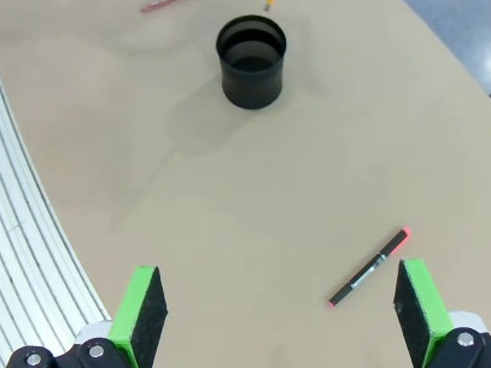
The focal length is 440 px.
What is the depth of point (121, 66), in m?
0.599
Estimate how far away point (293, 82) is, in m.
0.598
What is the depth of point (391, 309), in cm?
49.8
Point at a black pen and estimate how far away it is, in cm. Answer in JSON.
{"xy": [402, 235], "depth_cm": 52.0}
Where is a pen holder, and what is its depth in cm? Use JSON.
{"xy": [250, 42], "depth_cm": 54.9}
